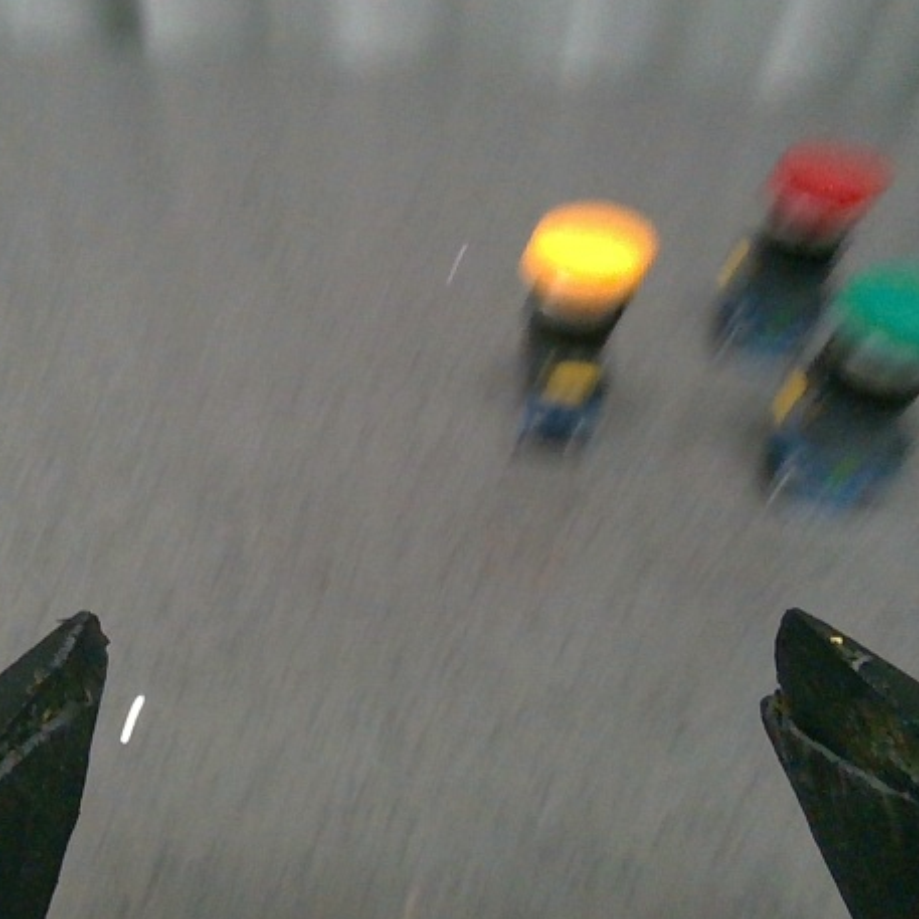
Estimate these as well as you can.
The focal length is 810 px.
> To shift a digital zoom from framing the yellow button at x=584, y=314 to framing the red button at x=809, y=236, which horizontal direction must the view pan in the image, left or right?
right
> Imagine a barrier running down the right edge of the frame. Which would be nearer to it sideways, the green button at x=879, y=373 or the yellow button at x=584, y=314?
the green button
